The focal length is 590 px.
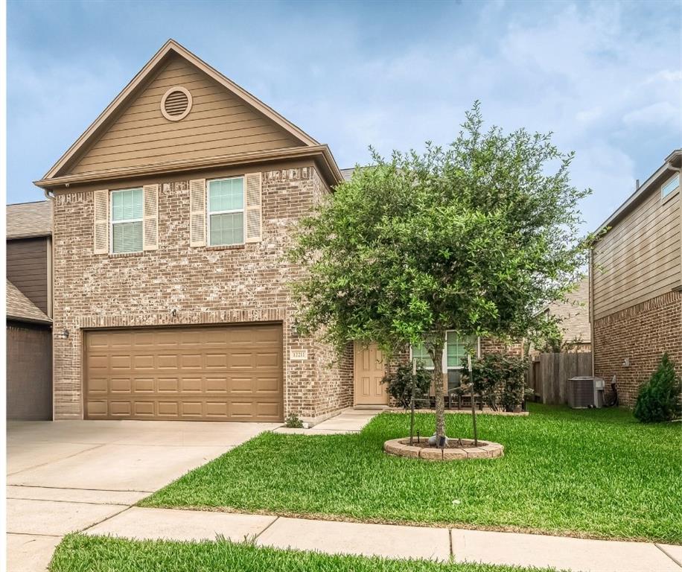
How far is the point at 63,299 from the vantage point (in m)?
13.9

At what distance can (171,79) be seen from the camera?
1367 cm

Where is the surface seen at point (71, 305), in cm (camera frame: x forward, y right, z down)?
(1379, -625, 46)

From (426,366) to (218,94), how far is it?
27.3 feet

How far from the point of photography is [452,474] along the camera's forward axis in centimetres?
715

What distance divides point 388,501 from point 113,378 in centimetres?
960

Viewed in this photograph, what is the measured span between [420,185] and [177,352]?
23.8 ft

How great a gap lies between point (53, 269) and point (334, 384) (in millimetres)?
7305

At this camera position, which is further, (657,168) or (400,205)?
(657,168)

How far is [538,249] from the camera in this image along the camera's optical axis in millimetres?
7855

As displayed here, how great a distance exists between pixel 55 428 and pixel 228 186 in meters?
6.28

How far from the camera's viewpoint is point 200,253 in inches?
511

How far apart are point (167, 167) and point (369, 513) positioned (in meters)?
9.85

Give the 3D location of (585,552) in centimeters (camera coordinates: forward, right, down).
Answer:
(463, 191, 208)

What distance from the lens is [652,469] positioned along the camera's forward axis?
7457 millimetres

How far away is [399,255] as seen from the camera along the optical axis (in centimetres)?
805

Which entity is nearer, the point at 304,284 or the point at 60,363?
the point at 304,284

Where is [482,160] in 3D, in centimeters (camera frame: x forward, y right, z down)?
(851, 203, -180)

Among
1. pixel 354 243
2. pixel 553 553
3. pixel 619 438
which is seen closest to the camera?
pixel 553 553

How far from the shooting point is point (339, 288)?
8781mm

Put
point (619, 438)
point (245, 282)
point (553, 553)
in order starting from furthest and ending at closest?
point (245, 282), point (619, 438), point (553, 553)

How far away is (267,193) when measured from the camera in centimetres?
1273
